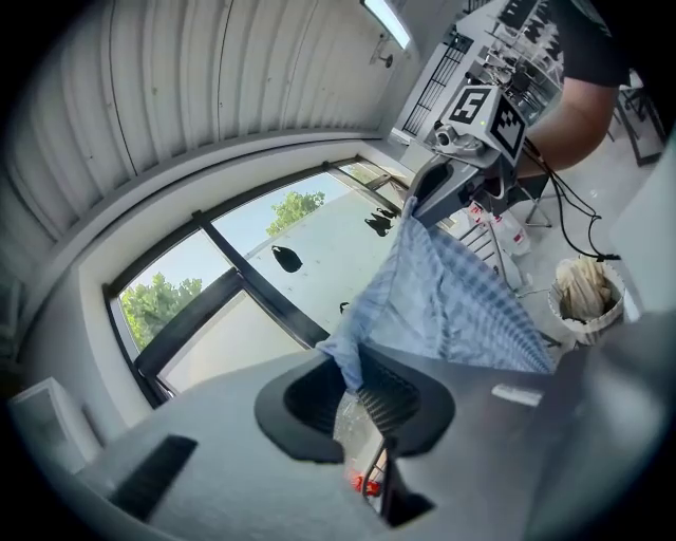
Point (263, 322) is how far from the camera? Answer in a sentence. Answer: I'd say 0.89 meters.
How far away does point (368, 218) sit from the point where this was shot? Tell me briefly. Answer: Estimated at 1.68 meters.
Find the distance between point (320, 145) and the camera. Tell me briefly. Answer: Around 1.63 meters.
Taking point (226, 190) as the closer one, how much farther is point (375, 183)? Tell me briefly. Answer: 1.04 meters behind.
Which has the larger distance to the camera, point (324, 175) or point (338, 303)? Answer in a sentence. Answer: The farther one is point (324, 175).
